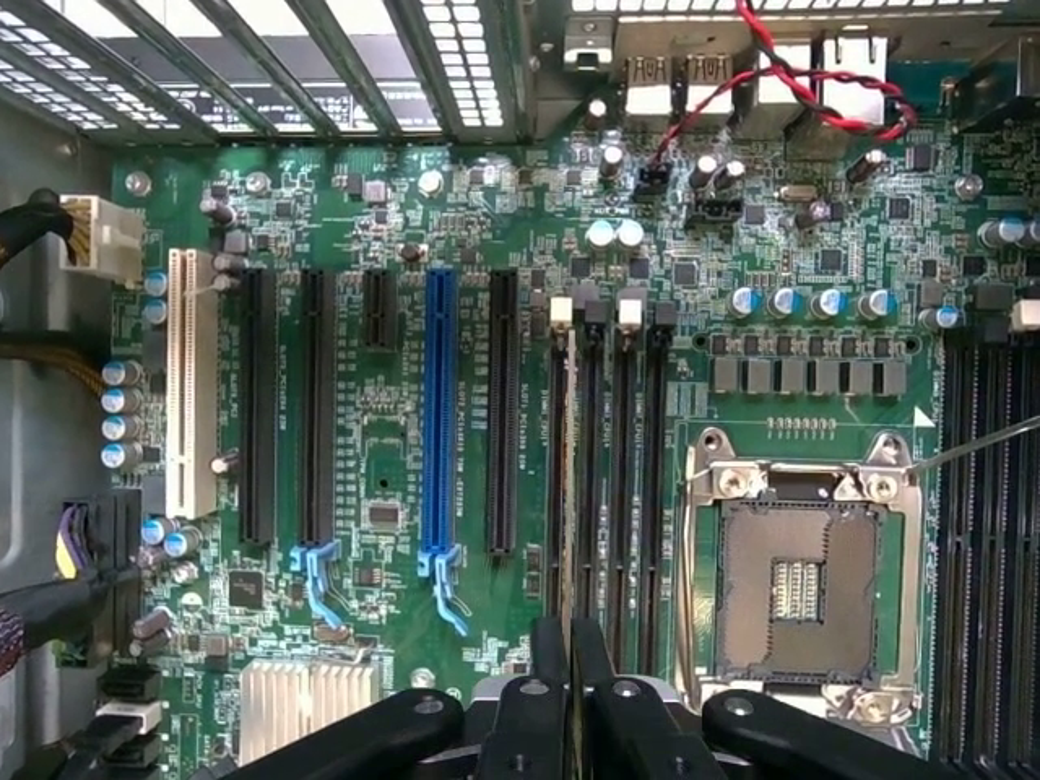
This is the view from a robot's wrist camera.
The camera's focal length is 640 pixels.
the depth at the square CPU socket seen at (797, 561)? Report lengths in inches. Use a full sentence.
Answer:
From the lens, the square CPU socket seen at (797, 561) is about 8.1 inches away.
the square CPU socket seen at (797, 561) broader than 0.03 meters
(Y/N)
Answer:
Y
